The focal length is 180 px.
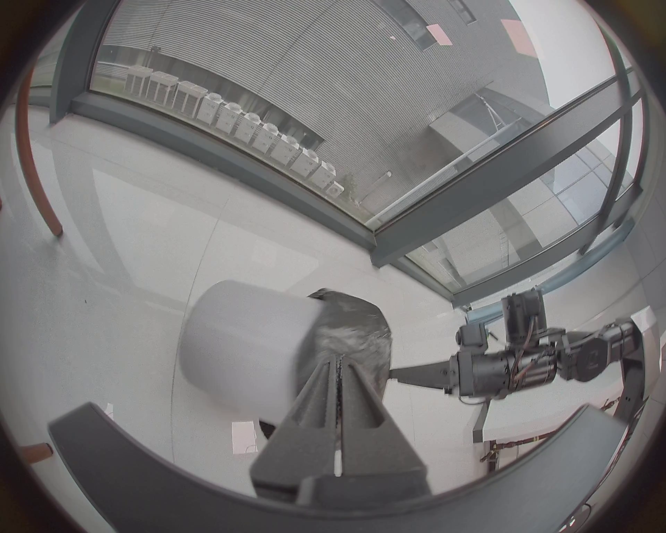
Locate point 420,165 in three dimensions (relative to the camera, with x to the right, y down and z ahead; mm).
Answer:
(322, -379, 581)

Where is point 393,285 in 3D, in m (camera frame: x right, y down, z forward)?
(0.311, 0.095, 0.924)

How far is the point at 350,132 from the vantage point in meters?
0.49

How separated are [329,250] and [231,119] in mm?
565

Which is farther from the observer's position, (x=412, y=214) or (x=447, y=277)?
(x=447, y=277)

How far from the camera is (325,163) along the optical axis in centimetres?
59.3

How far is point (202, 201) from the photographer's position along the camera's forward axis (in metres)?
0.39

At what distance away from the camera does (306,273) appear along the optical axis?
54.4 centimetres

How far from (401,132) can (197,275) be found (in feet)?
2.29

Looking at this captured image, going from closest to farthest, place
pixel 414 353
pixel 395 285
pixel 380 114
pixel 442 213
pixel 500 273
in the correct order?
pixel 380 114, pixel 442 213, pixel 414 353, pixel 395 285, pixel 500 273

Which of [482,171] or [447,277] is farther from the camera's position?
[447,277]

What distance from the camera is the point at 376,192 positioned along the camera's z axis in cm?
70.2

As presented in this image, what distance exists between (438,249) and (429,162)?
24.37 inches

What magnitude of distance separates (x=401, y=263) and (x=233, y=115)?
1.06 metres

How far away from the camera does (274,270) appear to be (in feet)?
1.54

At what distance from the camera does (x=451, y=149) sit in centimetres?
50.8

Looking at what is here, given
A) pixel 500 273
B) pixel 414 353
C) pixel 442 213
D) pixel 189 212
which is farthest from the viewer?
pixel 500 273

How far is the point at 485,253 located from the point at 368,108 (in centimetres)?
123.2

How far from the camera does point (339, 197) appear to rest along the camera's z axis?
2.375ft

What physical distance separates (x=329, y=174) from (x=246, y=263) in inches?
17.59

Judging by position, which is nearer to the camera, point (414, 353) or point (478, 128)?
point (478, 128)

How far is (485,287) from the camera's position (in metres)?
1.47

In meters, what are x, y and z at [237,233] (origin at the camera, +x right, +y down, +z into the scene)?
(-0.255, -0.089, 0.432)
